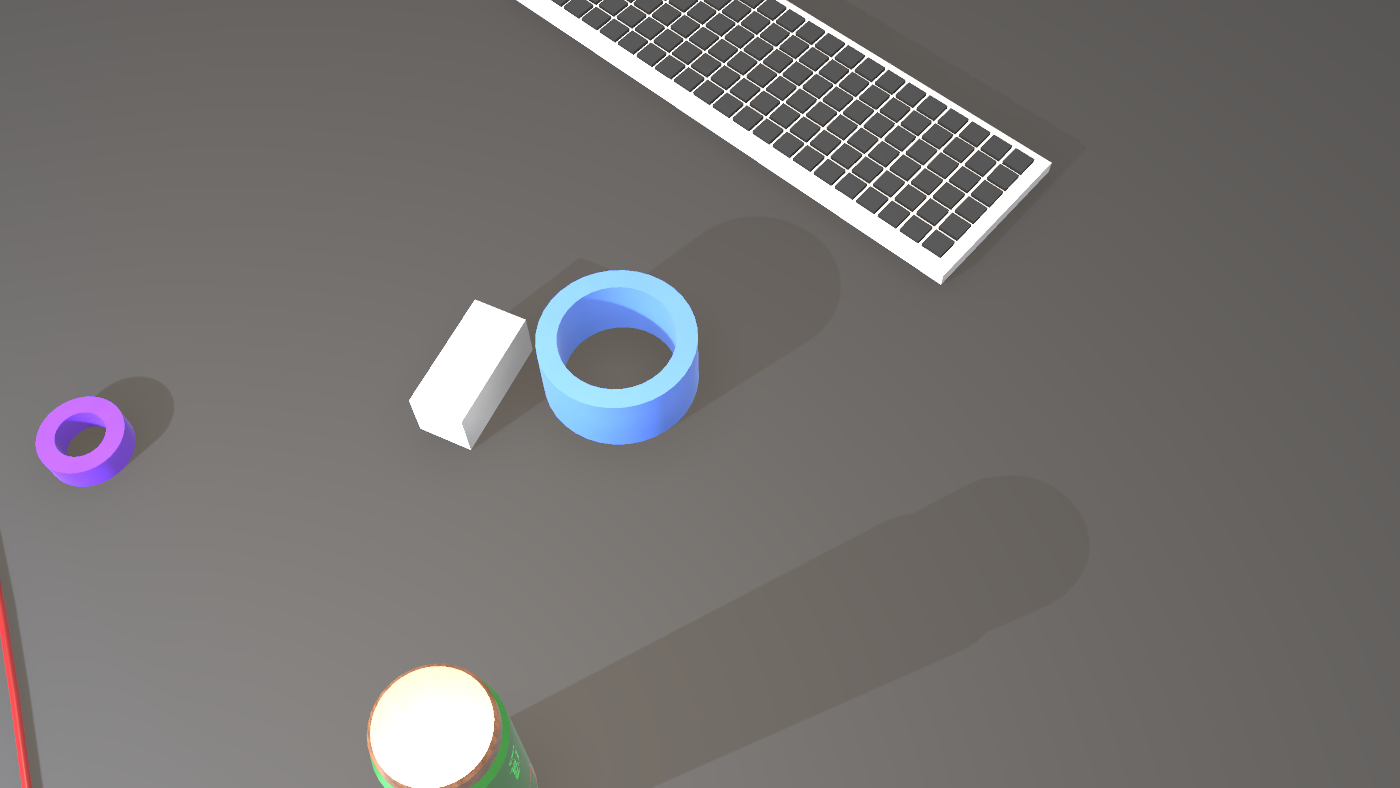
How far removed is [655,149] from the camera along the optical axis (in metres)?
0.99

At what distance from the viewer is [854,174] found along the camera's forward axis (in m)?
0.96

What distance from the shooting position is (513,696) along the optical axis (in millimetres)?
787

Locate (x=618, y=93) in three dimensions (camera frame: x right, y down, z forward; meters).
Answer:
(-0.061, -0.226, 1.016)

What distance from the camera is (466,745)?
2.065 feet

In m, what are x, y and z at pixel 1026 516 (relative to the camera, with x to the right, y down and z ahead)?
(0.203, 0.076, 0.840)

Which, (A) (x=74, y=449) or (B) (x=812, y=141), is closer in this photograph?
(A) (x=74, y=449)

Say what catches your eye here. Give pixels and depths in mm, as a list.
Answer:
- box (472, 374): 851 mm

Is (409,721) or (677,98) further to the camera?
(677,98)

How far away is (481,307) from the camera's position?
876 millimetres

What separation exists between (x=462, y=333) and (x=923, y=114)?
1.227 ft

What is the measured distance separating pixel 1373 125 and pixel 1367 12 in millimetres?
116

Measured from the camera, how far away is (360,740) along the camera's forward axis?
2.543 ft

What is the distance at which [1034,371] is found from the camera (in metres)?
0.89

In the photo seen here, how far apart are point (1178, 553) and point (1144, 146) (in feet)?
1.05

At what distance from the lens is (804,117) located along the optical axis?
0.98m

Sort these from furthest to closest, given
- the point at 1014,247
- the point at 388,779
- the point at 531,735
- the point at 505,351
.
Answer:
the point at 1014,247, the point at 505,351, the point at 531,735, the point at 388,779

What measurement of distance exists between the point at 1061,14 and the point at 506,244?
1.540ft
